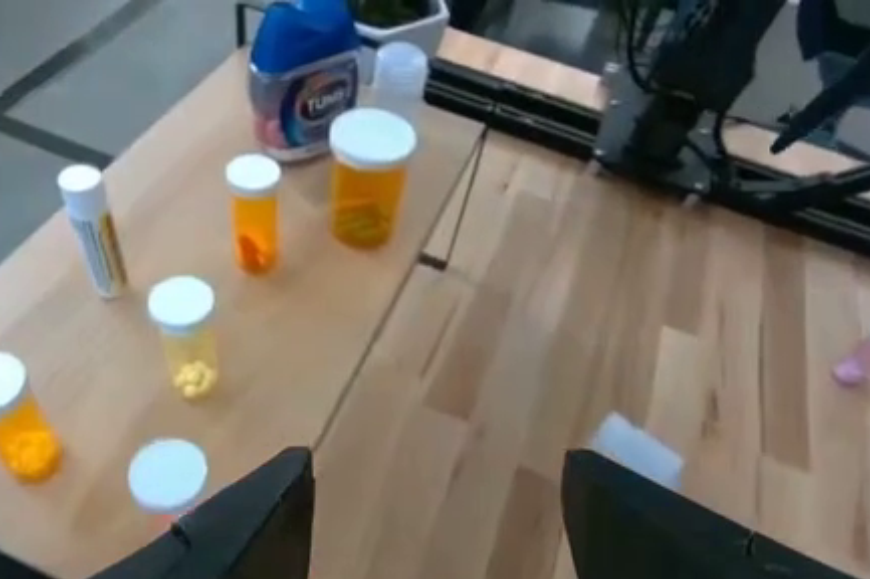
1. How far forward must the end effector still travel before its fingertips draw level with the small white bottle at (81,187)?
I'd say 198 mm.
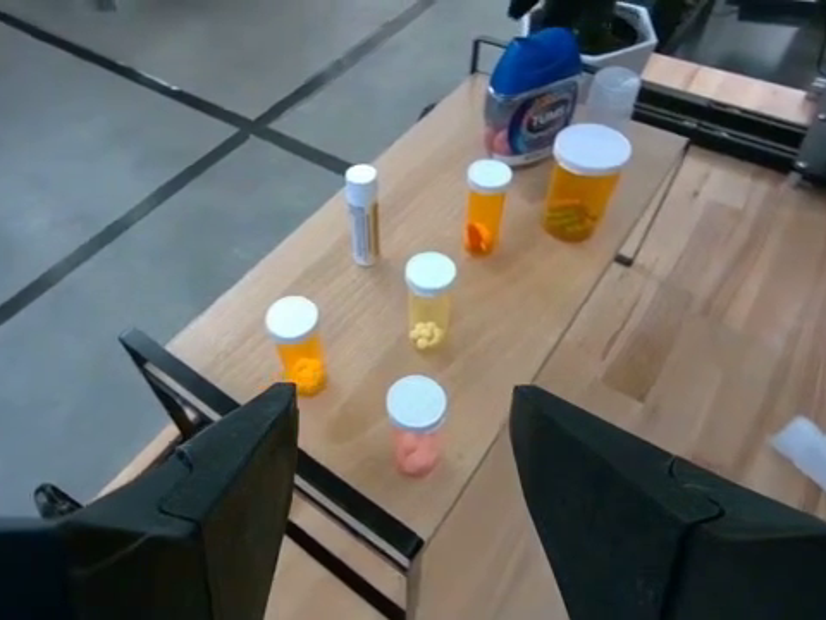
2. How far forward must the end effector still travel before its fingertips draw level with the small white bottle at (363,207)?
I'd say 246 mm.
